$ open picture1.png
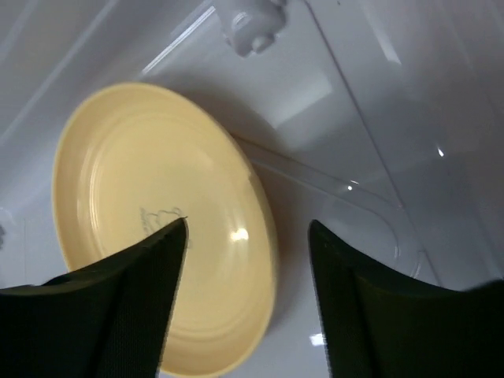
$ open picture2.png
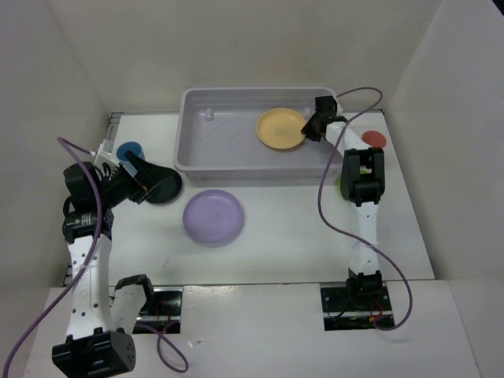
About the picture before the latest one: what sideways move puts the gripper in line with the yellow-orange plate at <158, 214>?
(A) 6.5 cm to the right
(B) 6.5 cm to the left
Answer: B
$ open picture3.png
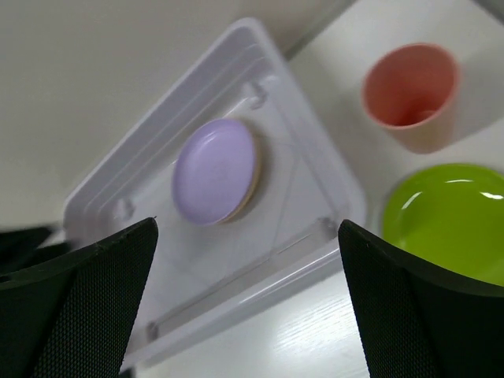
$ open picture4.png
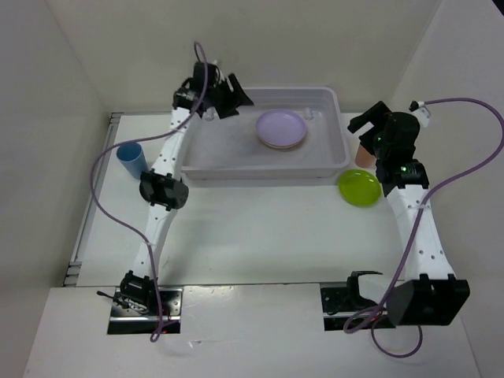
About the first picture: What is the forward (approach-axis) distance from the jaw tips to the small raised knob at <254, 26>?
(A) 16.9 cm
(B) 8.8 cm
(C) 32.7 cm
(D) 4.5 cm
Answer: B
